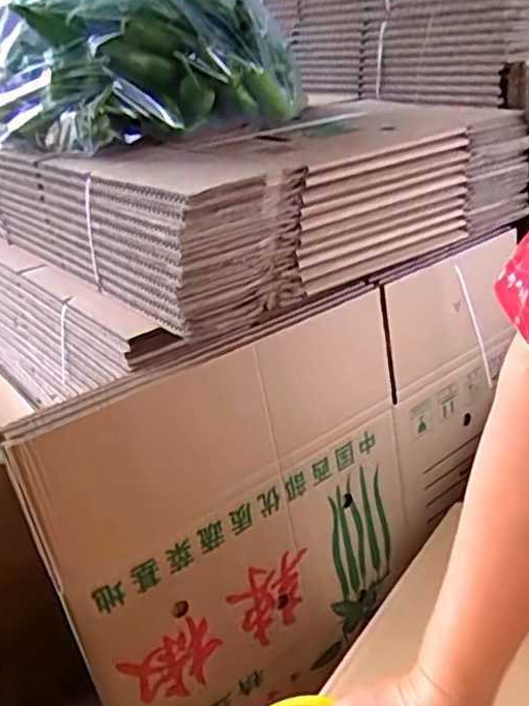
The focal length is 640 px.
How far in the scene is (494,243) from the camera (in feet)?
3.237

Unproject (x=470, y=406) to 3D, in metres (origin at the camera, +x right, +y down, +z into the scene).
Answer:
(0.330, 0.087, 1.020)

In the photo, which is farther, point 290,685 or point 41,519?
point 290,685

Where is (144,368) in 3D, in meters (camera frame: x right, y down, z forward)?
(-0.132, 0.018, 0.701)

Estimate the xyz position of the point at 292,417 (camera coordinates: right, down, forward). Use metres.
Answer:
(0.035, 0.082, 0.794)

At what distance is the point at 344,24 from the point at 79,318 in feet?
2.517

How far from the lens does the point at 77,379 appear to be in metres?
0.823

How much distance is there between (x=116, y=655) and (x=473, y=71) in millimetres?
965

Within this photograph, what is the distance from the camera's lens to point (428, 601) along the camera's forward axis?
553 mm

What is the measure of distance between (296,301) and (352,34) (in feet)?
2.146

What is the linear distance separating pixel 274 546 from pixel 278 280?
0.339 metres

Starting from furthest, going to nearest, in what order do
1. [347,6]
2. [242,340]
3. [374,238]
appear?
[347,6]
[374,238]
[242,340]

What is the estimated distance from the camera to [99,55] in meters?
0.738

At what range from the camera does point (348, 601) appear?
0.914 m

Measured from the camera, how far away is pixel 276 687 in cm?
85.1

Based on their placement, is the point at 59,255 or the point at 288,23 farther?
the point at 288,23

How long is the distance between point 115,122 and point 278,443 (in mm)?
428

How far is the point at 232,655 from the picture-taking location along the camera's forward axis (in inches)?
31.10

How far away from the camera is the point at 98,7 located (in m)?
0.739

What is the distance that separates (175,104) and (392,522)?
660mm

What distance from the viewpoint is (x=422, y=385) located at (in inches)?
36.71

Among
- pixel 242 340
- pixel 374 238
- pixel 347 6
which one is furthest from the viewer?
pixel 347 6

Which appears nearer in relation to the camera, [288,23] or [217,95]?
[217,95]
